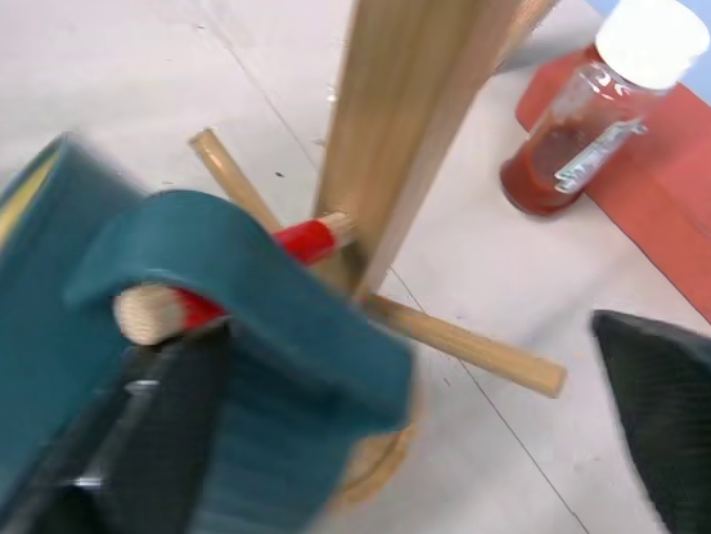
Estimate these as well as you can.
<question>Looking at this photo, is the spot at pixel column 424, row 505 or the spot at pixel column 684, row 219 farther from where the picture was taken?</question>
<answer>spot at pixel column 684, row 219</answer>
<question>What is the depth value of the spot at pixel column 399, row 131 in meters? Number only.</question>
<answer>0.101</answer>
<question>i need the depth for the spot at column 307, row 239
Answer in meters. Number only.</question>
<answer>0.111</answer>
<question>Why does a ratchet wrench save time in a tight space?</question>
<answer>It lets you swing the handle back without lifting the wrench off the bolt.</answer>
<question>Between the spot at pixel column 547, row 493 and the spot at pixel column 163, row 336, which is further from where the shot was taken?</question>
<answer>spot at pixel column 547, row 493</answer>
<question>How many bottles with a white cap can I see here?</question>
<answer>One.</answer>
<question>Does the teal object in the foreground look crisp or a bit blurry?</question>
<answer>A bit blurry.</answer>
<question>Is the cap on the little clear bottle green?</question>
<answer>No, it's white.</answer>
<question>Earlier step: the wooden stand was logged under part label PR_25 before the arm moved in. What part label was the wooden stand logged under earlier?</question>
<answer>The wooden stand was logged under part label PR_25.</answer>
